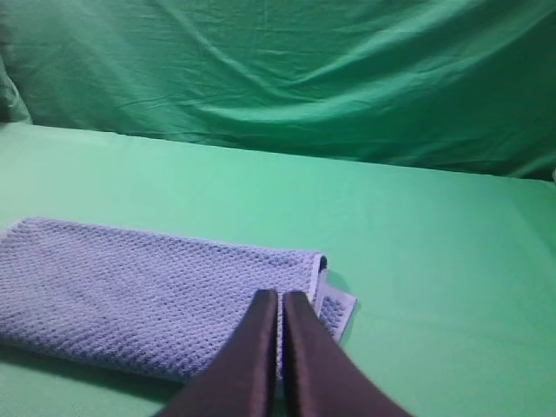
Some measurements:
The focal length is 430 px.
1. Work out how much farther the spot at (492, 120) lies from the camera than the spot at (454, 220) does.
The gap is 9.4 centimeters.
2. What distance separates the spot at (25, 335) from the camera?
41.2 centimeters or so.
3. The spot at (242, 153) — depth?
The camera is 79.7 centimeters from the spot at (242, 153).
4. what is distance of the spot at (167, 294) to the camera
Maybe 45.4 centimeters.
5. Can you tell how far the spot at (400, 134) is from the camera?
The spot at (400, 134) sits about 74.1 centimeters away.
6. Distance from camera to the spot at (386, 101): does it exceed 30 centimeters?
yes
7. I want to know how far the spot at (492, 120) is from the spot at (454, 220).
It comes to 20.5 centimeters.
